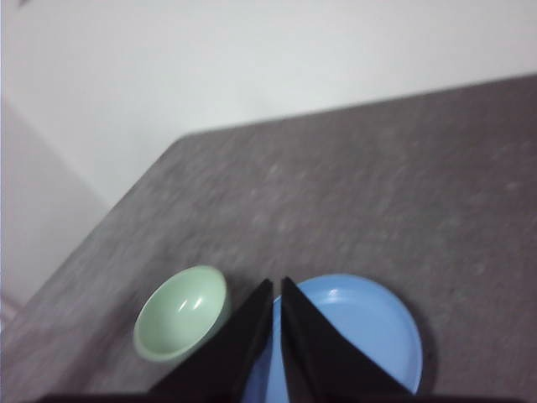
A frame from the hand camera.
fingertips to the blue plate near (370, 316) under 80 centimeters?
Yes

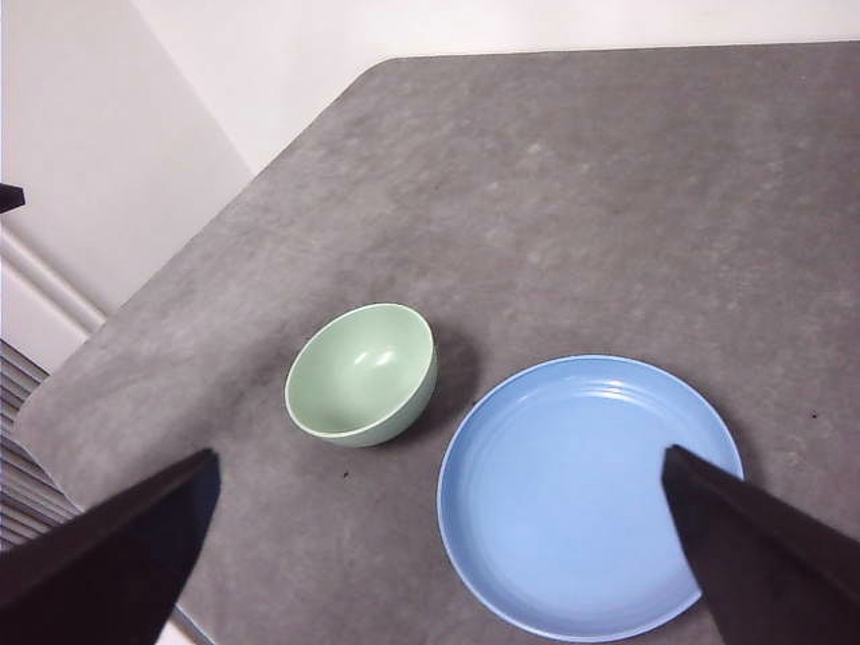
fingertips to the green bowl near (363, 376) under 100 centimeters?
Yes

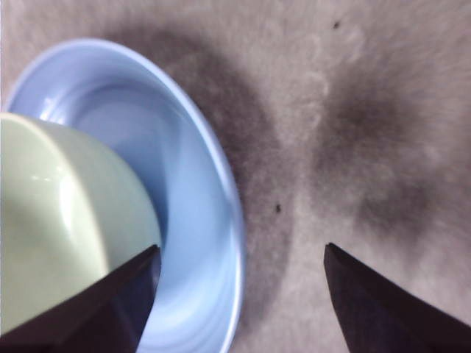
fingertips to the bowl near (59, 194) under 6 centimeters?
No

